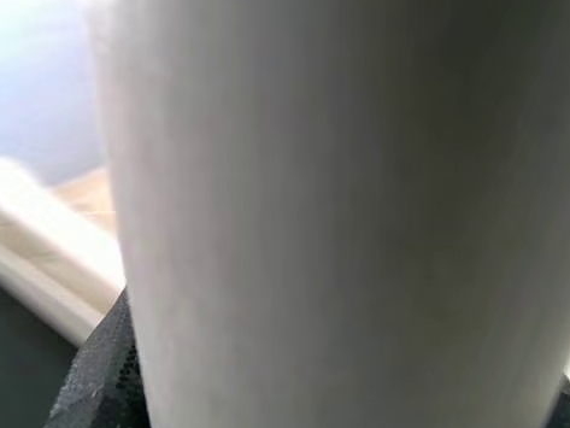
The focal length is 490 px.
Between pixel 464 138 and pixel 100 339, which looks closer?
pixel 464 138

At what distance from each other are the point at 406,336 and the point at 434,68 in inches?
1.04

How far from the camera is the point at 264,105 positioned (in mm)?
41

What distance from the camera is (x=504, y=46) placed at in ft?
0.126

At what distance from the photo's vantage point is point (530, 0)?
3.7 centimetres

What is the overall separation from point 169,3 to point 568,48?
0.033 m

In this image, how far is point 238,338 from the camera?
0.052 m

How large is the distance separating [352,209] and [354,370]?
19 mm

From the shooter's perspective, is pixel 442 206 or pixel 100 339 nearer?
pixel 442 206

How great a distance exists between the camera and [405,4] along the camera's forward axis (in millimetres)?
36

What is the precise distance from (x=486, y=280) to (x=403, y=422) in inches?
0.77

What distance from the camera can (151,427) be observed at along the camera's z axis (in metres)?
0.064

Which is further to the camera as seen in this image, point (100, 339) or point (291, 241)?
point (100, 339)

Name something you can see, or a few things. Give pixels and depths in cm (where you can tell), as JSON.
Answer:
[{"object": "cream tabletop", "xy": [22, 263]}, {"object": "thick white table leg", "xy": [347, 181], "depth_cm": 4.3}]

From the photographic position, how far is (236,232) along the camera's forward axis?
47 millimetres

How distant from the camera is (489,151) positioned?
1.67 inches

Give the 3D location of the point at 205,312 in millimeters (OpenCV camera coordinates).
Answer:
(-9, 11, 52)

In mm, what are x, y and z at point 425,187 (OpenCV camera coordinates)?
(12, -2, 43)
